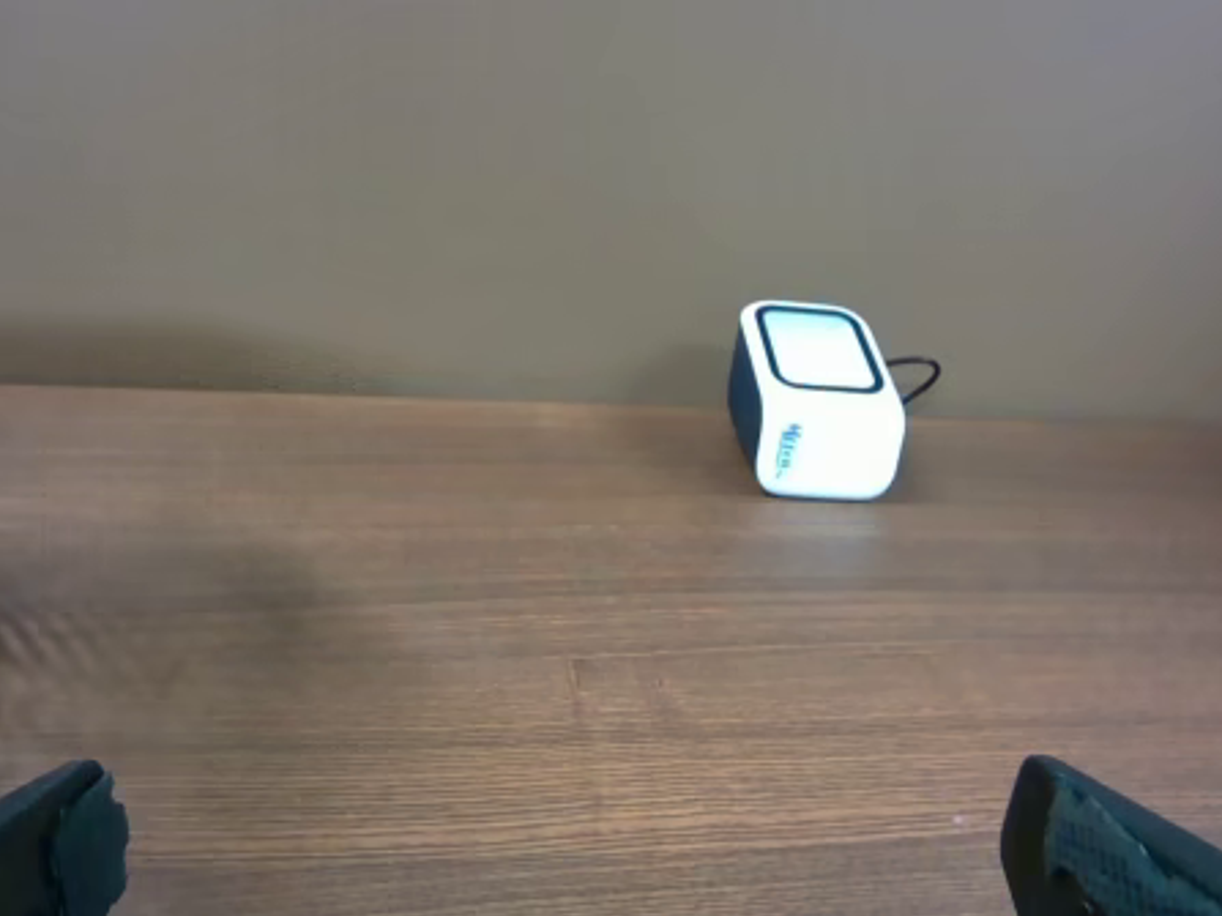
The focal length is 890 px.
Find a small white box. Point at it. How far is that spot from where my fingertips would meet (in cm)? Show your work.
Where the fingertips would meet: at (555, 807), depth: about 9.5 cm
Small white box: at (816, 406), depth: about 52.2 cm
Forward = object depth - fingertip depth = 52.2 - 9.5 = 42.7 cm
Right of the fingertips: about 14.9 cm
Down from the fingertips: about -8.5 cm
Distance = sqrt(forward^2 + right^2 + down^2) = sqrt(42.7^2 + 14.9^2 + (-8.5)^2) = 46.0 cm
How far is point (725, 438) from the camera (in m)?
0.609
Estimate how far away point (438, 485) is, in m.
0.516
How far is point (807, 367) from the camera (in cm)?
54.2
